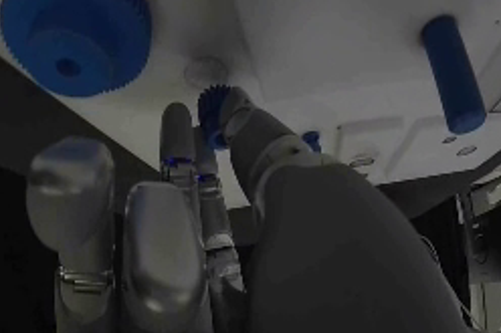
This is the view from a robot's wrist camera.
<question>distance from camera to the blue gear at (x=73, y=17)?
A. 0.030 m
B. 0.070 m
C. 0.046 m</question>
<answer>B</answer>
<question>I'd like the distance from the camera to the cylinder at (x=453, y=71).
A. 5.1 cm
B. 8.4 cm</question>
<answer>B</answer>
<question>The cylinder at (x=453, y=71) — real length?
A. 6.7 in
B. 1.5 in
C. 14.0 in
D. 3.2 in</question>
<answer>B</answer>
